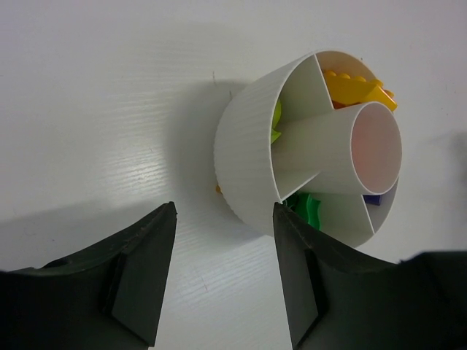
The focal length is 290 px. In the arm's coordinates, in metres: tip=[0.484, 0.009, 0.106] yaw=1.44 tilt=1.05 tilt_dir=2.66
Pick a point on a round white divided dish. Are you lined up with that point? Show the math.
Round white divided dish: at (331, 173)
Spot straight below the gripper: (166, 207)
Gap right in the picture ~ 0.081 m
Gap up in the picture ~ 0.023 m
Picture right, in the arm's axes = (cos(yaw), sin(yaw)) = (cos(1.44), sin(1.44)) = (0.130, 0.991)
Picture up, in the arm's axes = (-sin(yaw), cos(yaw)) = (-0.991, 0.130)
Move = gap right * picture right + gap up * picture up = 0.081 * (0.130, 0.991) + 0.023 * (-0.991, 0.130) = (-0.012, 0.083) m
Target = tip + move = (0.484, 0.009) + (-0.012, 0.083) = (0.472, 0.092) m
Length of the move = sqrt((-0.012)**2 + 0.083**2) = 0.084 m
Lined up (within 0.02 m)? 0.084 >= 0.02, so no
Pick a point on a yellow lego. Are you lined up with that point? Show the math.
Yellow lego: at (347, 91)
Spot straight below the gripper: (166, 207)
Gap right in the picture ~ 0.106 m
Gap up in the picture ~ 0.085 m
Picture right, in the arm's axes = (cos(yaw), sin(yaw)) = (cos(1.44), sin(1.44)) = (0.130, 0.991)
Picture up, in the arm's axes = (-sin(yaw), cos(yaw)) = (-0.991, 0.130)
Move = gap right * picture right + gap up * picture up = 0.106 * (0.130, 0.991) + 0.085 * (-0.991, 0.130) = (-0.070, 0.116) m
Target = tip + move = (0.484, 0.009) + (-0.070, 0.116) = (0.414, 0.125) m
Length of the move = sqrt((-0.070)**2 + 0.116**2) = 0.135 m
Lined up (within 0.02 m)? 0.135 >= 0.02, so no
